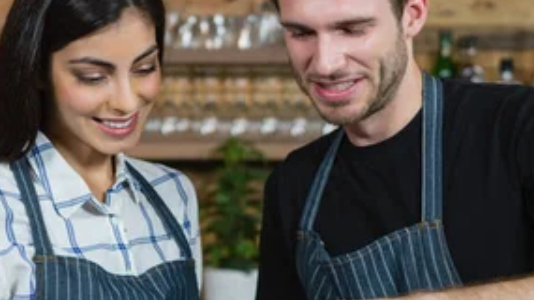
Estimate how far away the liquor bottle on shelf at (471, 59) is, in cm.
411.7
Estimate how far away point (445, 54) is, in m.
4.160
